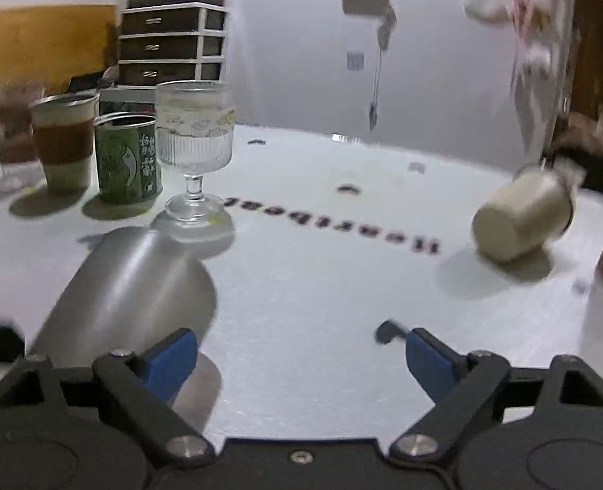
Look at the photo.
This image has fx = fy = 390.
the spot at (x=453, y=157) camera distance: 1159 mm.
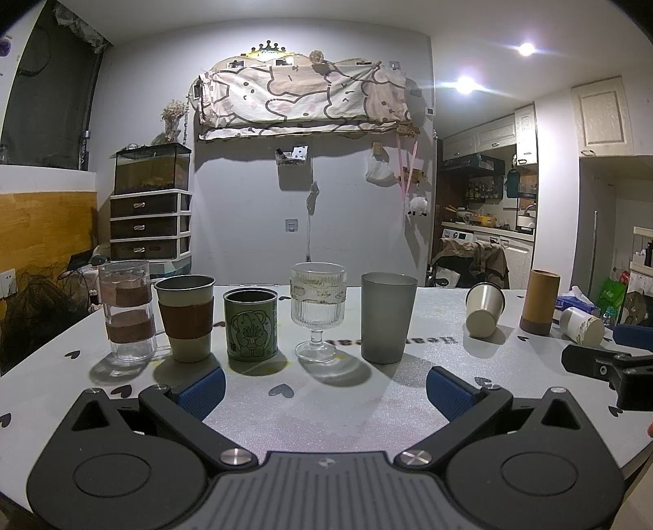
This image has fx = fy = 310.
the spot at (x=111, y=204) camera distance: 973 mm.
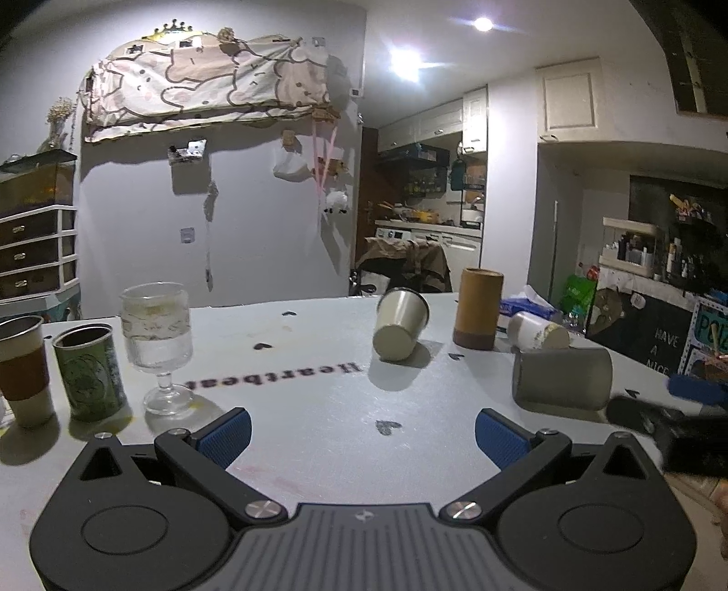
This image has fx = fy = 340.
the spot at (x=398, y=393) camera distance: 368 mm.
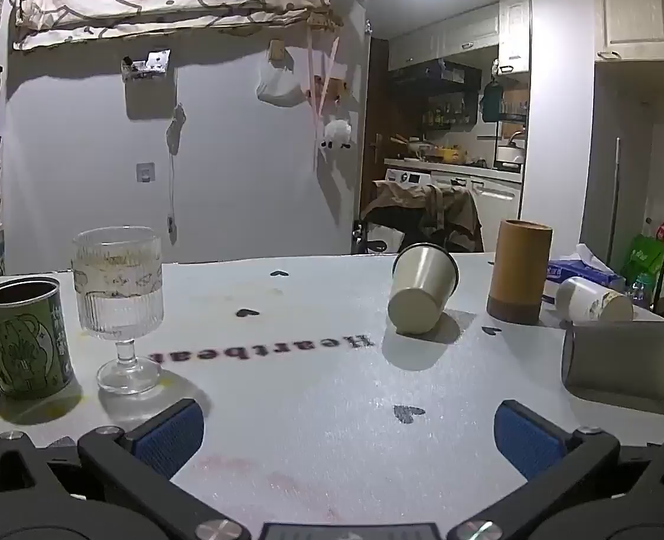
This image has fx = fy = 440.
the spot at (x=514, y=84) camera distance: 2129 mm.
